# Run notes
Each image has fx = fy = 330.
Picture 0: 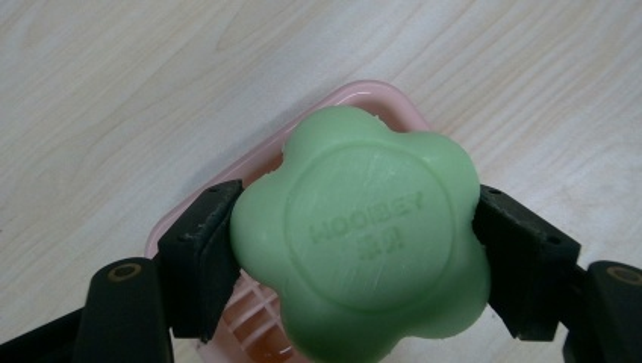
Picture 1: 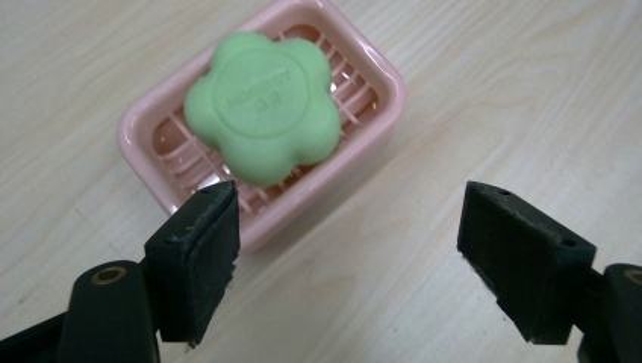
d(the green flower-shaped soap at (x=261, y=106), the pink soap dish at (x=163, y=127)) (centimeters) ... 6.2
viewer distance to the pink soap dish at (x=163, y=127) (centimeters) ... 16.0
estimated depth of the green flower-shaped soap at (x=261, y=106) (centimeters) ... 12.9
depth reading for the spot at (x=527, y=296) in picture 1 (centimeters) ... 7.2
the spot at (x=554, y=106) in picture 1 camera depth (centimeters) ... 18.9
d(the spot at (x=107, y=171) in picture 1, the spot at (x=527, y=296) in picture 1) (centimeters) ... 19.3
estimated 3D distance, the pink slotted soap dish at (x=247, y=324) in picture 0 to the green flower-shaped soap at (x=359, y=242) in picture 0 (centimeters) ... 9.0
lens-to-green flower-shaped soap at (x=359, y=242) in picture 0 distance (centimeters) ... 7.1
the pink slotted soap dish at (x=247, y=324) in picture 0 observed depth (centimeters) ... 13.8
